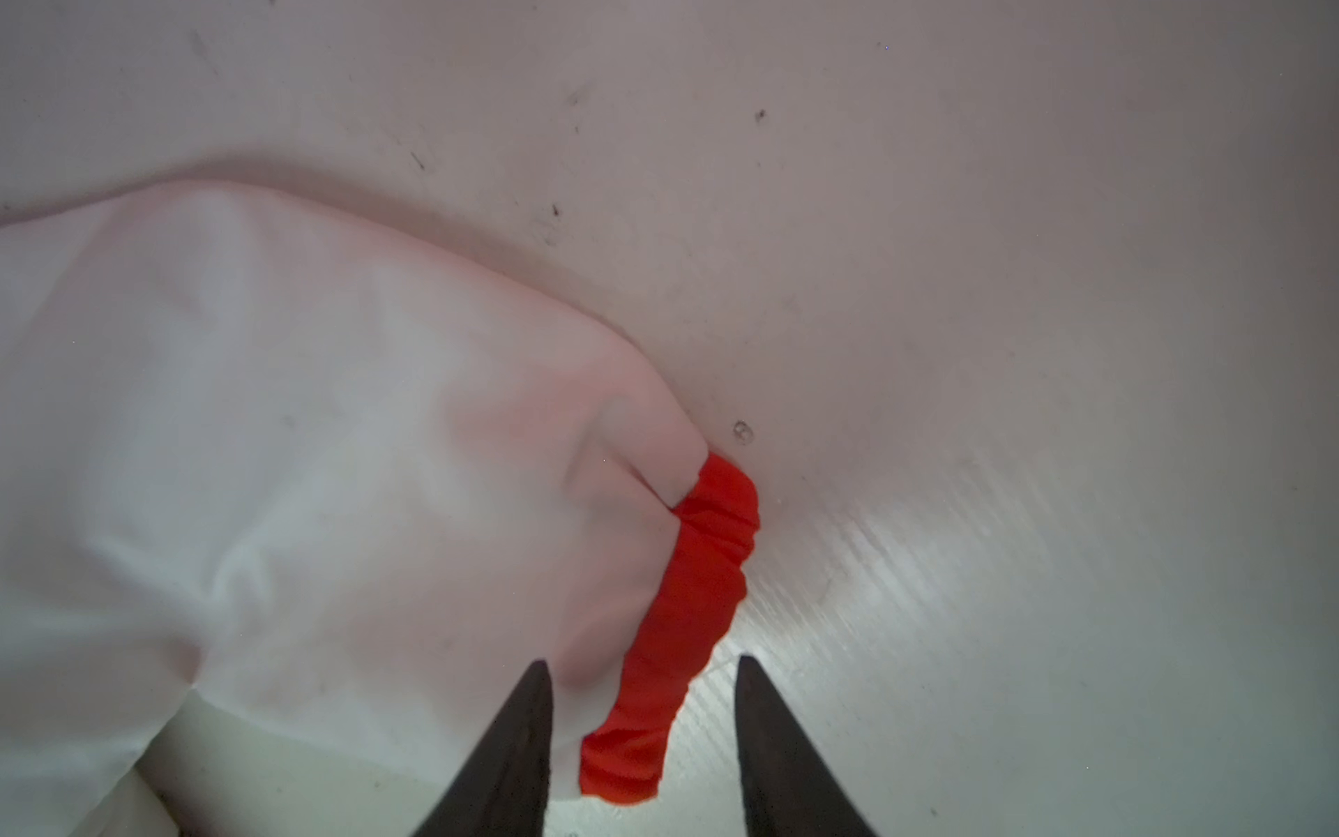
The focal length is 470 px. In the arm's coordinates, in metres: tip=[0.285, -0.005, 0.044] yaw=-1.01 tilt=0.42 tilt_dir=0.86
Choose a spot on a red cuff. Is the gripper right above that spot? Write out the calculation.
Red cuff: at (687, 602)
Where the gripper would land: (665, 635)
Offset right in the image ≈ 0.005 m
Offset up in the image ≈ 0.008 m
Image right, in the arm's axes = (cos(yaw), sin(yaw)) = (cos(-1.01), sin(-1.01)) = (0.532, -0.847)
Image up, in the arm's axes = (-sin(yaw), cos(yaw)) = (0.847, 0.532)
Move = offset right × image right + offset up × image up = 0.005 × (0.532, -0.847) + 0.008 × (0.847, 0.532) = (0.009, 0.000) m
Target = tip + move = (0.285, -0.005) + (0.009, 0.000) = (0.294, -0.005) m
Length of the move = √(0.009² + 0.000²) = 0.009 m
Lined up (within 0.02 m)? 0.009 < 0.02, so yes
